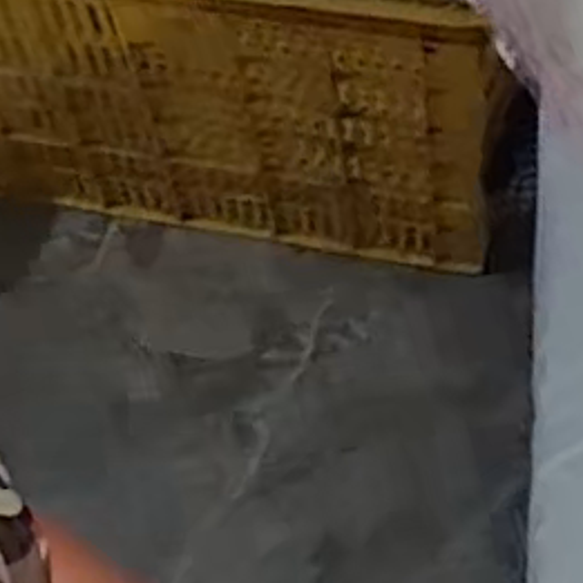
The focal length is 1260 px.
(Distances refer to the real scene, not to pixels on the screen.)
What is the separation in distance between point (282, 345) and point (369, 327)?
9.8cm

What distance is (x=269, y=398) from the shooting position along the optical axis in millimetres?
1361

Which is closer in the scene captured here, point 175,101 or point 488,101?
point 488,101

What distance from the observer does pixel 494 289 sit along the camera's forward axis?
4.437 ft

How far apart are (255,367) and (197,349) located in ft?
0.24

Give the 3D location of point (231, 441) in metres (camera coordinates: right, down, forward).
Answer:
(-0.062, 0.155, 1.338)

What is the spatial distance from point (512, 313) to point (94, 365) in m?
0.47

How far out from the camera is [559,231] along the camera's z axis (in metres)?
0.66

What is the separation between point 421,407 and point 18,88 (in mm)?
554

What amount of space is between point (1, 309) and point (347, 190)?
423mm

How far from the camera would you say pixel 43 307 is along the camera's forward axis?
1480mm

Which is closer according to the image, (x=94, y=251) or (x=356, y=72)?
(x=356, y=72)

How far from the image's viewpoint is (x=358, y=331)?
4.508 feet

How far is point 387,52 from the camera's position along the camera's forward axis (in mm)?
1185

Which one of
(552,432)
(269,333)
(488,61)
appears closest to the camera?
(552,432)

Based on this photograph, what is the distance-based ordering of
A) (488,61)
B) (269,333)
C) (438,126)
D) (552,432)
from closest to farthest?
(552,432)
(488,61)
(438,126)
(269,333)

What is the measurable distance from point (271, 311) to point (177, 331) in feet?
0.36

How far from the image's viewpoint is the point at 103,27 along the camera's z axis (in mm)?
1270

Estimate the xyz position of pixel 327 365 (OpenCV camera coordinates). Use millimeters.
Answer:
(39, 79, 1367)

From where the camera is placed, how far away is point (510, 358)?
1288mm

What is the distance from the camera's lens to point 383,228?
1.41 metres

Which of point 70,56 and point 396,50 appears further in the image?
point 70,56

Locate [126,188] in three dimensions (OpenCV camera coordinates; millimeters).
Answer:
(-192, -121, 1490)
